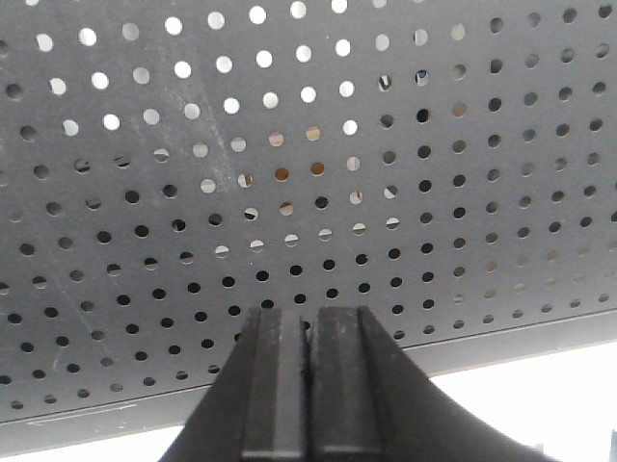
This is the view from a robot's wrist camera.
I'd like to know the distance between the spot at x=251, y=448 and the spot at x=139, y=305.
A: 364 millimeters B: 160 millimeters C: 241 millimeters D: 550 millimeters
B
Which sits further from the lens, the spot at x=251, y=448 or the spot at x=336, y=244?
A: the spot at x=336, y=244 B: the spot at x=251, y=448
A
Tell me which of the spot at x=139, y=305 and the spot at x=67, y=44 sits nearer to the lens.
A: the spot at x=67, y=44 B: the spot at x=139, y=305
A
